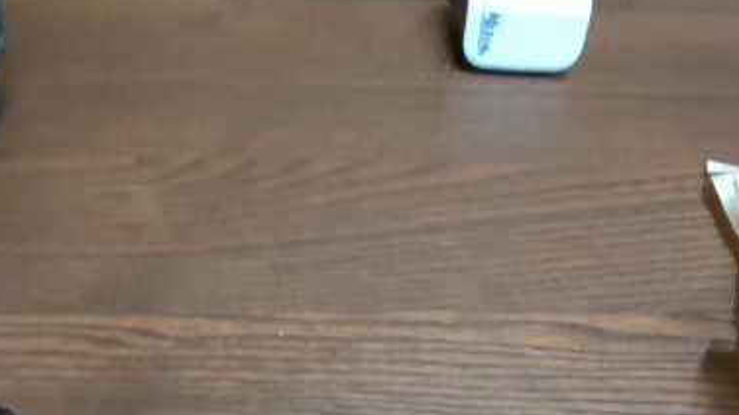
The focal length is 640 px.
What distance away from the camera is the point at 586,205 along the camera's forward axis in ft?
1.214

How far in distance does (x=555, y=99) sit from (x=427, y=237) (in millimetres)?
184

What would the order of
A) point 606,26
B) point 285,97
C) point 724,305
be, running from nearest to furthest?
point 724,305 → point 285,97 → point 606,26

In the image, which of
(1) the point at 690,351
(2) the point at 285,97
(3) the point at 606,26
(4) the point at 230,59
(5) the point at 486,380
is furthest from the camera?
(3) the point at 606,26

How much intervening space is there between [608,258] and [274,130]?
0.686ft

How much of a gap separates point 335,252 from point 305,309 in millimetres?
41

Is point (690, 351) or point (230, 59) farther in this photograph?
point (230, 59)

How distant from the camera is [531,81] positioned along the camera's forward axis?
0.479 meters

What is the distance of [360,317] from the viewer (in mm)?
291

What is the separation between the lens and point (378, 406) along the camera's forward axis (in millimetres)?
256

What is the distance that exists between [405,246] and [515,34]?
0.705 ft

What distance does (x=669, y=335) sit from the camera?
29.9 cm

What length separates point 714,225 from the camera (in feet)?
1.199

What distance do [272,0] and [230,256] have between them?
1.050 ft

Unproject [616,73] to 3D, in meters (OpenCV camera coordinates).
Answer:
(0.189, -0.103, 0.501)

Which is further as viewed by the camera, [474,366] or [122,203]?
[122,203]

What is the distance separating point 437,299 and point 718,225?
0.583ft

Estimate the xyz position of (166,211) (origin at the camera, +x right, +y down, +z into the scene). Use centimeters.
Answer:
(-10.8, 0.2, 33.4)

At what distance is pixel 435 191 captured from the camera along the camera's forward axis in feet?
1.206

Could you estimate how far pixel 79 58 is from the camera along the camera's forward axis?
454 millimetres

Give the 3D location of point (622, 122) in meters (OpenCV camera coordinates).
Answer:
(0.171, -0.057, 0.444)

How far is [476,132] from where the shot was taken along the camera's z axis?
42.0 centimetres

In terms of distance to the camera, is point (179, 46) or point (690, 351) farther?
point (179, 46)
